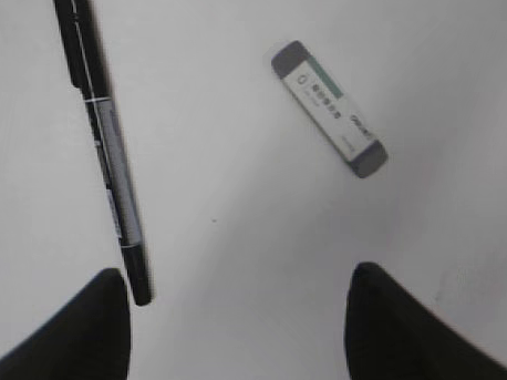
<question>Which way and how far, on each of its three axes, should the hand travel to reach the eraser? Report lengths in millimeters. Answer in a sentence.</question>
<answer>The fingertips will meet the eraser after a gripper-frame move of 35 millimetres right, 17 millimetres up and 118 millimetres forward.</answer>
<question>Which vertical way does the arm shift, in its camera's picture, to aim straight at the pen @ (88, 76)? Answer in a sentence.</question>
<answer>To be aimed dead at the pen, I should move in my camera view up.</answer>
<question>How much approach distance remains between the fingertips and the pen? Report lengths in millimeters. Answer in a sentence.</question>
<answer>Along the tool axis, the pen sits beyond the tool tip by 120 millimetres.</answer>
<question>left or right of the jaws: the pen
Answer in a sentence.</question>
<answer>The lateral correction needed for the pen is to the left.</answer>
